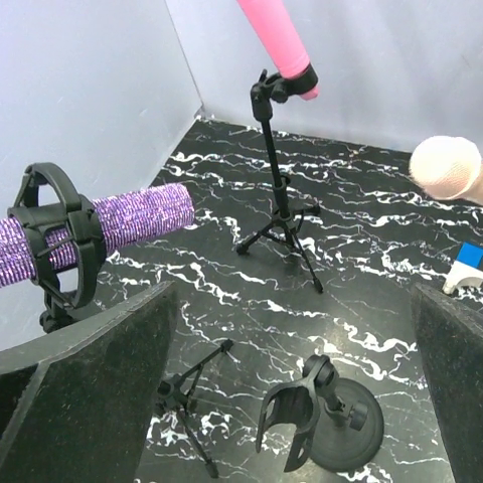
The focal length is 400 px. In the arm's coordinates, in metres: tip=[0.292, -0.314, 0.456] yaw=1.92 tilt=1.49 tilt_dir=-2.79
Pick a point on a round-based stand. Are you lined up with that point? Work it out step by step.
Round-based stand: pixel (342, 448)
Spot straight below the gripper: (316, 389)
Offset right in the picture ≈ 0.016 m
Offset up in the picture ≈ 0.006 m (measured parallel to the ground, though from here the point appears below the landing spot)
Picture right, in the arm's axes = (cos(yaw), sin(yaw)) = (cos(1.92), sin(1.92)) = (-0.342, 0.940)
Picture up, in the arm's axes = (-sin(yaw), cos(yaw)) = (-0.940, -0.342)
Move = offset right × picture right + offset up × picture up = 0.016 × (-0.342, 0.940) + 0.006 × (-0.940, -0.342) = (-0.011, 0.013) m
Target = tip + move = (0.292, -0.314) + (-0.011, 0.013) = (0.281, -0.301) m
Length of the move = √((-0.011)² + 0.013²) = 0.017 m
Lined up (within 0.02 m)? 0.017 < 0.02, so yes
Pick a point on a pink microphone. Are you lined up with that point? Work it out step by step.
Pink microphone: pixel (269, 17)
Spot straight below the gripper: (316, 389)
Offset right in the picture ≈ -0.029 m
Offset up in the picture ≈ 0.296 m
Picture right, in the arm's axes = (cos(yaw), sin(yaw)) = (cos(1.92), sin(1.92)) = (-0.342, 0.940)
Picture up, in the arm's axes = (-sin(yaw), cos(yaw)) = (-0.940, -0.342)
Move = offset right × picture right + offset up × picture up = -0.029 × (-0.342, 0.940) + 0.296 × (-0.940, -0.342) = (-0.268, -0.128) m
Target = tip + move = (0.292, -0.314) + (-0.268, -0.128) = (0.024, -0.442) m
Length of the move = √((-0.268)² + (-0.128)²) = 0.297 m
Lined up (within 0.02 m)? 0.297 ≥ 0.02, so no
